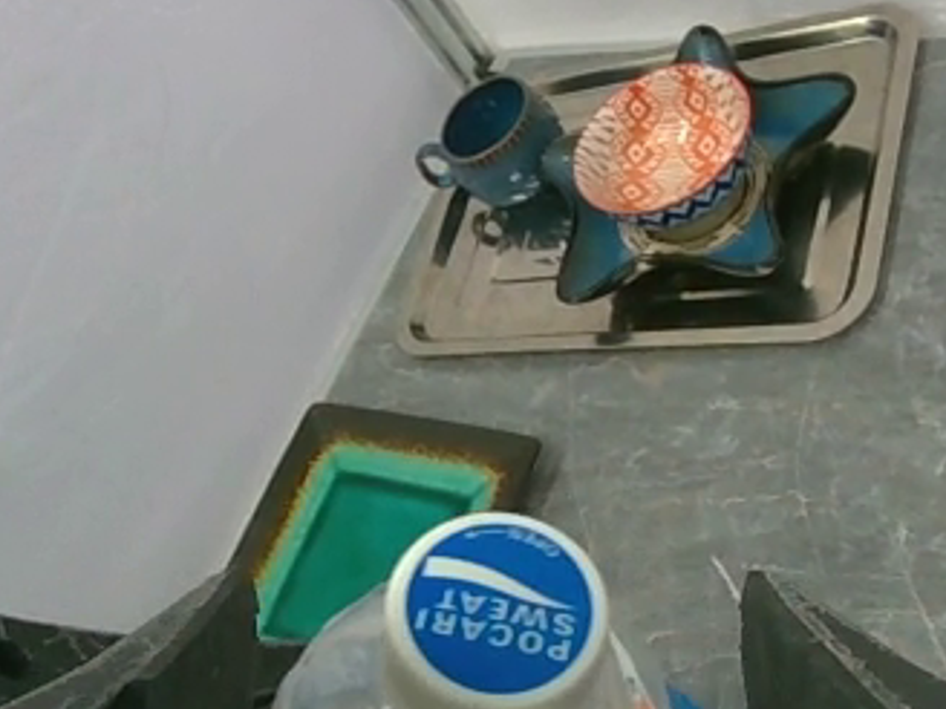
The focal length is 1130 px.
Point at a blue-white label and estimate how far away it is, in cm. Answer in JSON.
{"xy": [497, 600], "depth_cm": 14.8}
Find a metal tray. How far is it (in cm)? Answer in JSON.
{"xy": [483, 298], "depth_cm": 80.8}
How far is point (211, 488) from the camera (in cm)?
86.2
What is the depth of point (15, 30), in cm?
69.1
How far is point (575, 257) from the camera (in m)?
0.730
